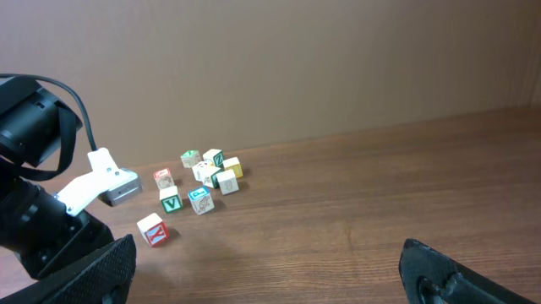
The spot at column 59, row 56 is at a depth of 570 mm.
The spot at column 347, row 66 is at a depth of 560 mm.
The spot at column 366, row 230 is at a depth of 343 mm.
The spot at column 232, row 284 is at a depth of 306 mm.
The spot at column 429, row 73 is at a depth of 561 mm.
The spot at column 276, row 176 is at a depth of 503 mm.
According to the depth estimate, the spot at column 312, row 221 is 376 mm from the camera.
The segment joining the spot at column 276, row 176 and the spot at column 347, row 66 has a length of 270 mm.
